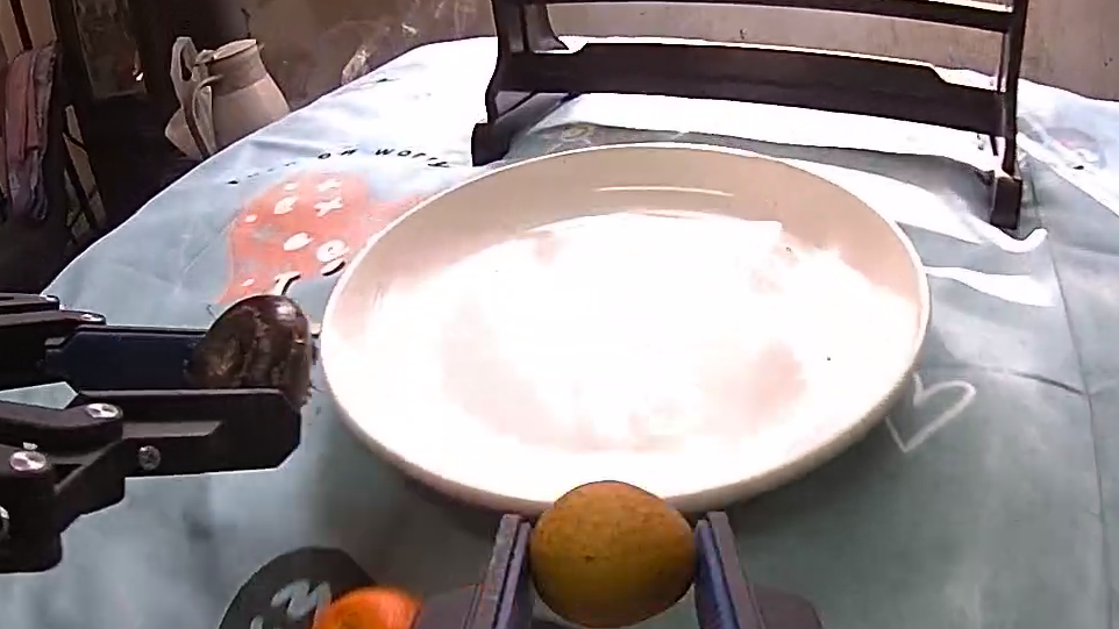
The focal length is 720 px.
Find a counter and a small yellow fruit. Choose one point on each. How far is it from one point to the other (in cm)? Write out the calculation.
Counter: pixel (1095, 529), depth ≈ 20.0 cm
Small yellow fruit: pixel (614, 555), depth ≈ 10.6 cm
Gap in the image plane ≈ 16.6 cm
Depth gap = 20.0 − 10.6 = 9.4 cm
Total distance = √(gap in the image plane² + depth gap²) = √(16.6² + 9.4²) = 19.1 cm
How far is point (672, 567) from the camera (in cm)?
10.9
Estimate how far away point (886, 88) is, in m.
0.416
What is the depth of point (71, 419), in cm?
10.4
